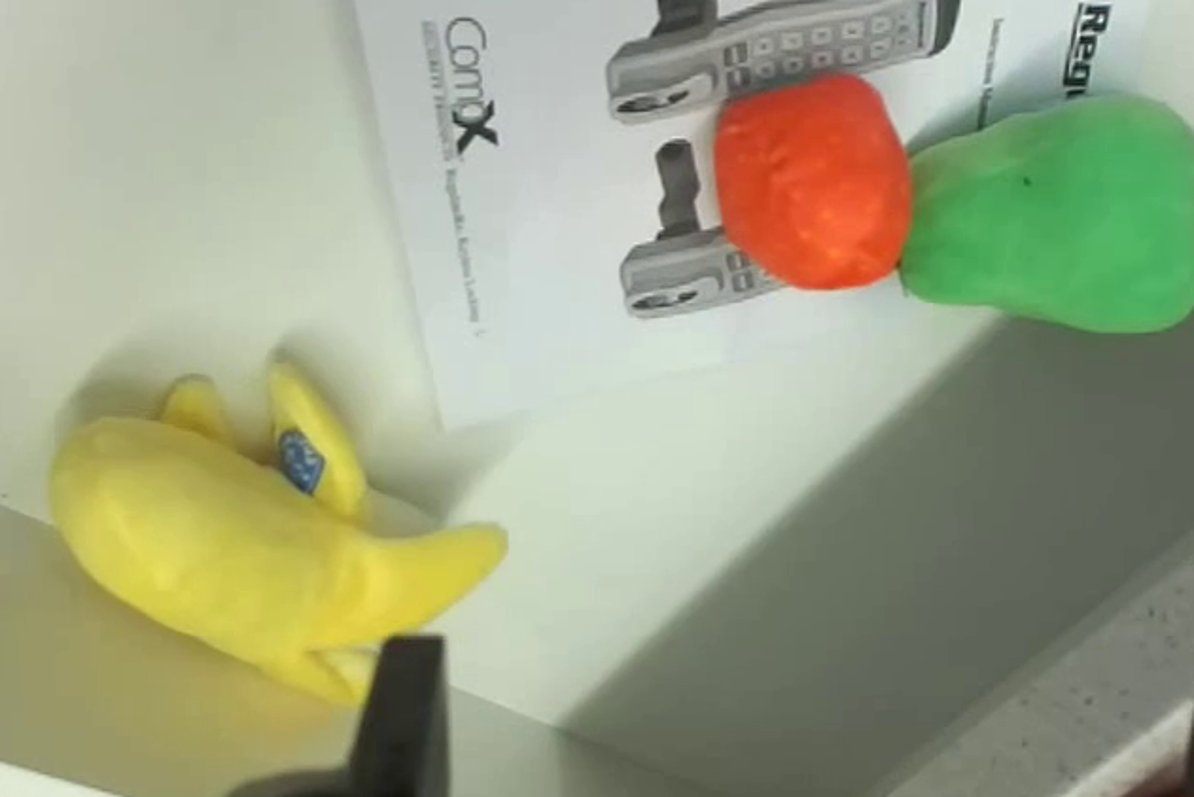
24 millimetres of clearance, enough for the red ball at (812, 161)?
No
